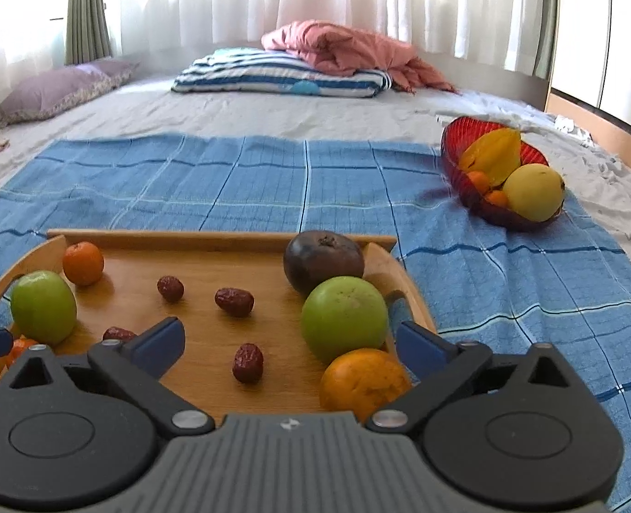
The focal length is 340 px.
Input: does the point at x=17, y=317 sit closer to the lens than the point at x=565, y=347 does
Output: yes
Input: Distance of the point at x=228, y=327 from the lens? Spell it out.
Output: twenty-five centimetres
Input: Less than 83 centimetres between the lens and the point at x=352, y=137?
Output: yes
